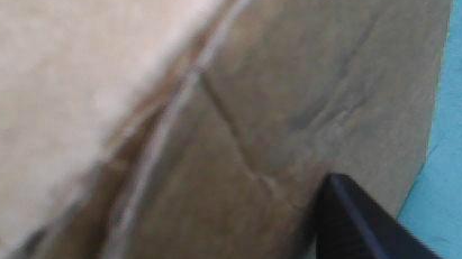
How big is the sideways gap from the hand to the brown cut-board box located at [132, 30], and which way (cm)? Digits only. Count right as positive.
-1.1

